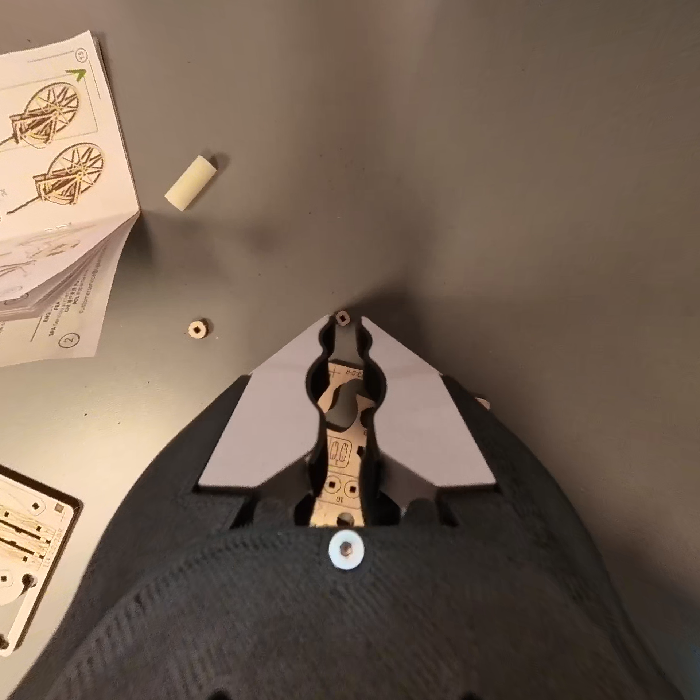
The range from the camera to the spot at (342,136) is 15.1 centimetres.
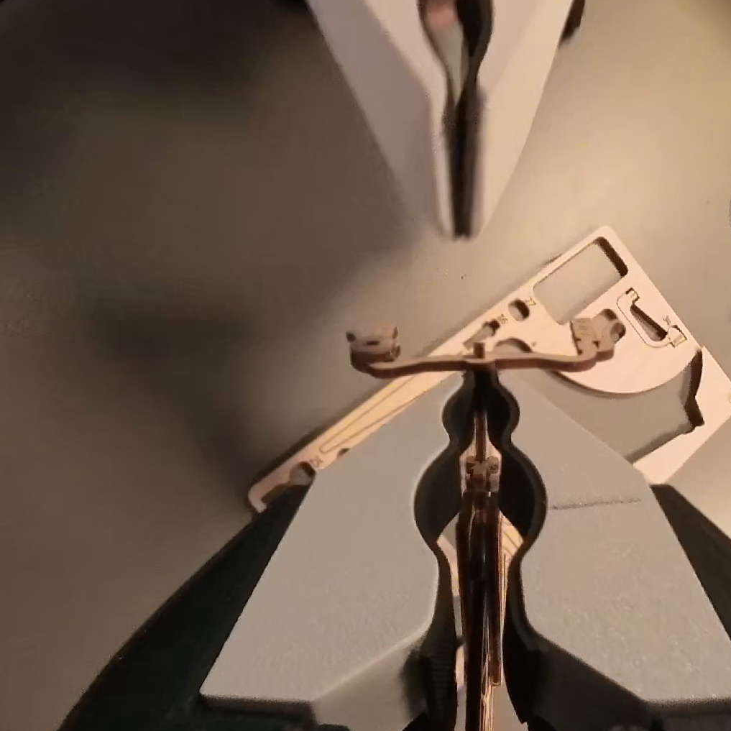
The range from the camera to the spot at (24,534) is 17.9 centimetres.
